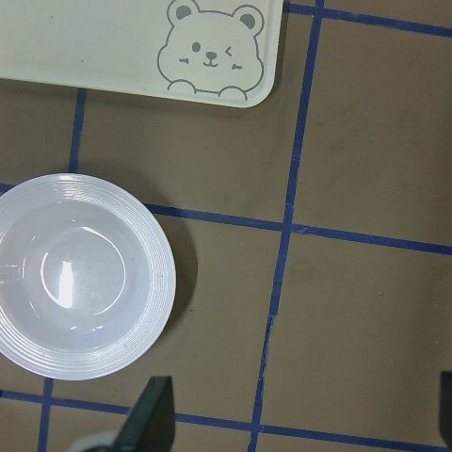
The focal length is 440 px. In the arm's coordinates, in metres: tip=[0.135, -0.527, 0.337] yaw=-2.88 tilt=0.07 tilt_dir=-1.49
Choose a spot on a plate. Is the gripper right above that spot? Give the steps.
Plate: pixel (69, 276)
Going straight down, the gripper lands at: (279, 270)
Error right in the picture ≈ -0.238 m
Error up in the picture ≈ -0.002 m
Picture right, in the arm's axes = (cos(yaw), sin(yaw)) = (cos(-2.88), sin(-2.88)) = (-0.966, -0.259)
Picture up, in the arm's axes = (-sin(yaw), cos(yaw)) = (0.259, -0.966)
Move = error right × picture right + error up × picture up = -0.238 × (-0.966, -0.259) + (-0.002) × (0.259, -0.966) = (0.229, 0.064) m
New position = tip + move = (0.135, -0.527) + (0.229, 0.064) = (0.364, -0.463) m
Distance to move = √(0.229² + 0.064²) = 0.238 m
Lined up (within 0.02 m)? 0.238 ≥ 0.02, so no
